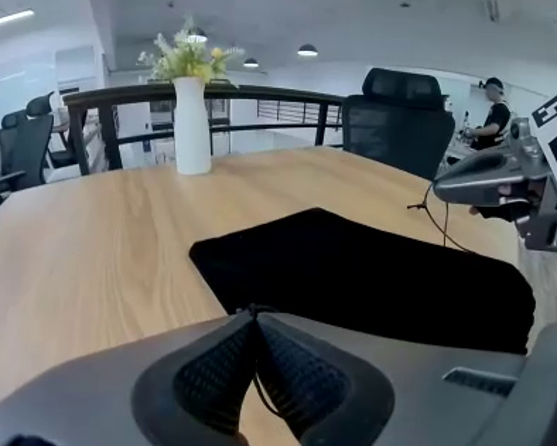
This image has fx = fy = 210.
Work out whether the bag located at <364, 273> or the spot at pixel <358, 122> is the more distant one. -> the spot at pixel <358, 122>
